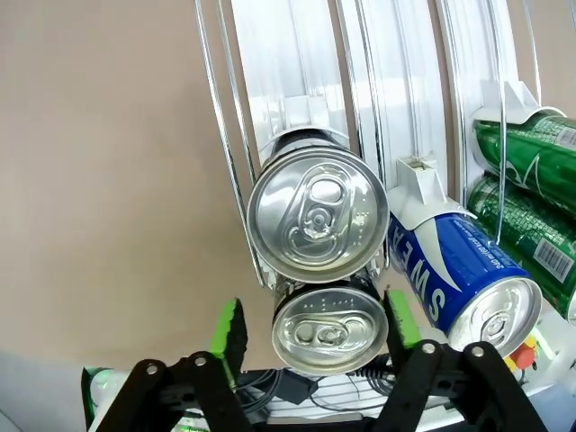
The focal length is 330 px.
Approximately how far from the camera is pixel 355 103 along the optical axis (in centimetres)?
20.9

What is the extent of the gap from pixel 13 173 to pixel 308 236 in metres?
0.304

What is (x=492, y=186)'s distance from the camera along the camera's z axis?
0.205m

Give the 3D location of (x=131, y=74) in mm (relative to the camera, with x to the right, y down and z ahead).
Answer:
(-116, -109, 208)

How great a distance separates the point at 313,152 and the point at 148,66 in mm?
172

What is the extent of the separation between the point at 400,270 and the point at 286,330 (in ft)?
0.300

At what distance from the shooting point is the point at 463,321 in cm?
11.3

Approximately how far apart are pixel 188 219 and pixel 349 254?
16.7cm

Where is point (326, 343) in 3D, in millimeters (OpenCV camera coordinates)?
(17, 54, 136)

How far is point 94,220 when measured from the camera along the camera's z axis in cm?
25.3

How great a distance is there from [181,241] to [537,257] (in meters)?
0.255

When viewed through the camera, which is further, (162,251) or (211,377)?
(162,251)

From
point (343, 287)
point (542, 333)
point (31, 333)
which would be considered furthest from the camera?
point (542, 333)

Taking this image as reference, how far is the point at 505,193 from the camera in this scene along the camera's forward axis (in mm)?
190

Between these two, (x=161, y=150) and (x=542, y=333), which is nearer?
(x=161, y=150)

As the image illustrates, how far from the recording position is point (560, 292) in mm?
122

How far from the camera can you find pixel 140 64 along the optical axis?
0.205 meters

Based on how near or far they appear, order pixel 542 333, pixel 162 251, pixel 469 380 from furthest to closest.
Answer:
pixel 542 333 > pixel 162 251 > pixel 469 380

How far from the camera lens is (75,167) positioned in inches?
9.23

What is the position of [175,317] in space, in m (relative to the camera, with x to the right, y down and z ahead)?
(-0.107, 0.093, 0.289)

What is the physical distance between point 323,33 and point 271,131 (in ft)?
0.254

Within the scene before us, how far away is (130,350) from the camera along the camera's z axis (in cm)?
31.1

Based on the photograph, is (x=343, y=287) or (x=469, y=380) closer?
(x=469, y=380)
